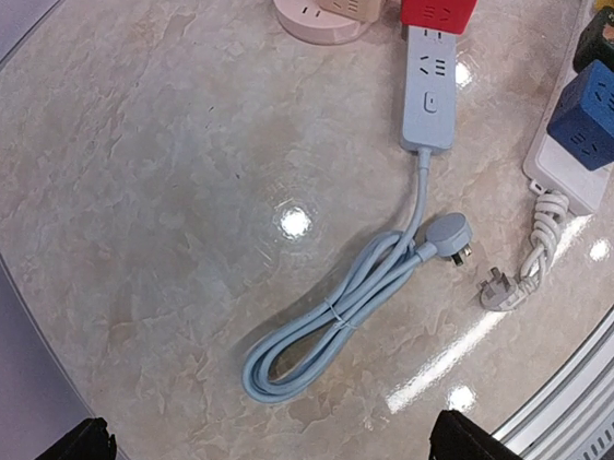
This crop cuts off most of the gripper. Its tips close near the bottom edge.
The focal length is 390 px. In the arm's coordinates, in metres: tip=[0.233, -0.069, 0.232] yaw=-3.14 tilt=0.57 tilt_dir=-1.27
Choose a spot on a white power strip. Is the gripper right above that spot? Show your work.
White power strip: at (552, 167)
Going straight down, the gripper lands at: (318, 331)
Gap right in the picture ≈ 0.207 m
Gap up in the picture ≈ 0.127 m
Picture right, in the arm's axes = (cos(yaw), sin(yaw)) = (cos(-3.14), sin(-3.14)) = (-1.000, -0.002)
Picture up, in the arm's axes = (-sin(yaw), cos(yaw)) = (0.002, -1.000)
Move = gap right × picture right + gap up × picture up = 0.207 × (-1.000, -0.002) + 0.127 × (0.002, -1.000) = (-0.207, -0.127) m
New position = tip + move = (0.233, -0.069) + (-0.207, -0.127) = (0.026, -0.196) m
Length of the move = √((-0.207)² + (-0.127)²) = 0.243 m
Lined up (within 0.02 m)? 0.243 ≥ 0.02, so no
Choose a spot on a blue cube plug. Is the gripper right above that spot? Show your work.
Blue cube plug: at (581, 126)
Going straight down, the gripper lands at: (318, 331)
Gap right in the picture ≈ 0.217 m
Gap up in the picture ≈ 0.149 m
Picture right, in the arm's axes = (cos(yaw), sin(yaw)) = (cos(-3.14), sin(-3.14)) = (-1.000, -0.002)
Picture up, in the arm's axes = (-sin(yaw), cos(yaw)) = (0.002, -1.000)
Move = gap right × picture right + gap up × picture up = 0.217 × (-1.000, -0.002) + 0.149 × (0.002, -1.000) = (-0.217, -0.149) m
New position = tip + move = (0.233, -0.069) + (-0.217, -0.149) = (0.016, -0.218) m
Length of the move = √((-0.217)² + (-0.149)²) = 0.263 m
Lined up (within 0.02 m)? 0.263 ≥ 0.02, so no
